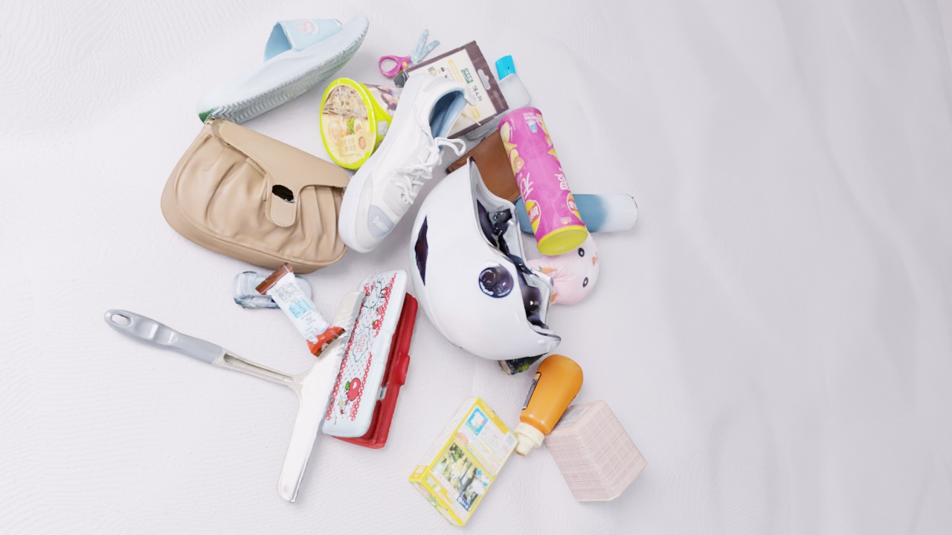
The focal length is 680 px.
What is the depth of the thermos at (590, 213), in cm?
107.2
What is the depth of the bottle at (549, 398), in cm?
94.9
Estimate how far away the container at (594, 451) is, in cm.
96.0
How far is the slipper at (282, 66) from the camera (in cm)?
82.4
